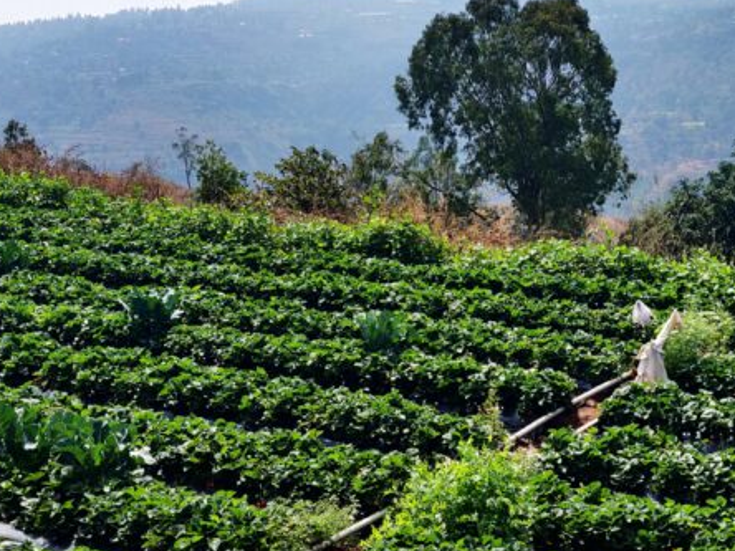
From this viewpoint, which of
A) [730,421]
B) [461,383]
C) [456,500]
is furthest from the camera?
[461,383]

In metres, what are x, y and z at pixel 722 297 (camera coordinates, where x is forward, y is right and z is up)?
(13.72, 4.71, -0.30)

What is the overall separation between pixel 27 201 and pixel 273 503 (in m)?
16.4

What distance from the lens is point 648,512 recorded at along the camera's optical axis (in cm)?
767

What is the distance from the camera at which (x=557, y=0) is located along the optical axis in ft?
122

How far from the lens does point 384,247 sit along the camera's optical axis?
58.5 feet

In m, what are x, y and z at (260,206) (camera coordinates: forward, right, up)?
(24.12, -2.33, 1.59)

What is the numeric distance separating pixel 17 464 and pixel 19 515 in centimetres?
59

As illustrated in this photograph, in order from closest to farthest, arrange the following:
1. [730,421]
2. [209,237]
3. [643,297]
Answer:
[730,421] → [643,297] → [209,237]

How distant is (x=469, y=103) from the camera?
37678 mm

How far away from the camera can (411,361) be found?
11842 millimetres

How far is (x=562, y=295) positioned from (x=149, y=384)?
6030 millimetres

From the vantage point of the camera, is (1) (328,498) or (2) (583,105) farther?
(2) (583,105)

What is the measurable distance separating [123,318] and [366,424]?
5.01 metres

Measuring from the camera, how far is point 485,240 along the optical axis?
20729 millimetres

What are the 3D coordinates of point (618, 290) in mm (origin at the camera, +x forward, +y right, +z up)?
(14521, 3485, -214)

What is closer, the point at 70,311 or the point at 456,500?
the point at 456,500

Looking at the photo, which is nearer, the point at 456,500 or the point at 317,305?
the point at 456,500

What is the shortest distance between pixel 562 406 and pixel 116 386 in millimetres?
4690

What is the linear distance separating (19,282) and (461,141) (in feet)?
79.3

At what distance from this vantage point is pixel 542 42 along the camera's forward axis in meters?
36.5

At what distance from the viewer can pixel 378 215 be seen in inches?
777

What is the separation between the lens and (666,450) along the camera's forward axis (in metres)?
8.86
